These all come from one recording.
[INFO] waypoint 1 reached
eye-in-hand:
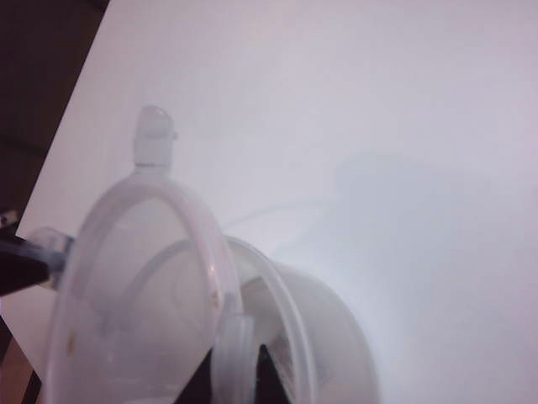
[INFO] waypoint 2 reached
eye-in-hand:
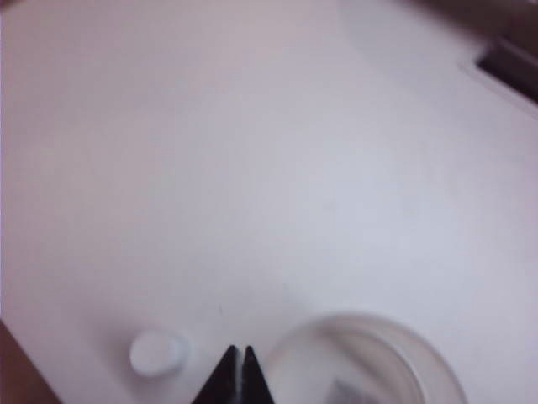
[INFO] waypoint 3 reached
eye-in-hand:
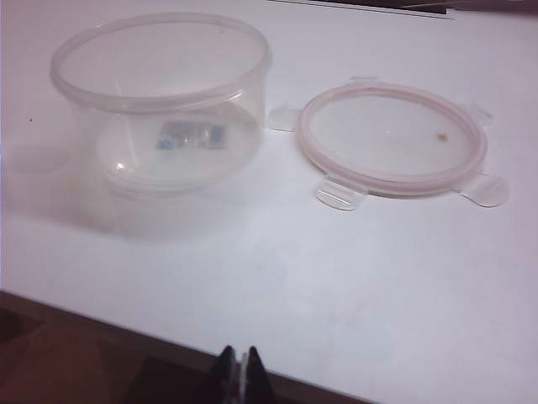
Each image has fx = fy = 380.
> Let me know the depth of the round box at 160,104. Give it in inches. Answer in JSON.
{"answer_in": 9}
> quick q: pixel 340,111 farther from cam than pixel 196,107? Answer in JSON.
{"answer": true}
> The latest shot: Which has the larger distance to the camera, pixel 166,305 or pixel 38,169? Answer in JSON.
{"answer": "pixel 38,169"}
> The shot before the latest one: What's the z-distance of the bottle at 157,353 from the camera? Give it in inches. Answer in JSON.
{"answer_in": 14}
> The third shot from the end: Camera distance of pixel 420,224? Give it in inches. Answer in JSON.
{"answer_in": 8}
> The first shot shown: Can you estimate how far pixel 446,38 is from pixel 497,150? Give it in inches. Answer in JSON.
{"answer_in": 3}
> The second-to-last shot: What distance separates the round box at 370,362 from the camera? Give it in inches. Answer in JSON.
{"answer_in": 13}
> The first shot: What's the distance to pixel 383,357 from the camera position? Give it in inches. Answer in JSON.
{"answer_in": 8}
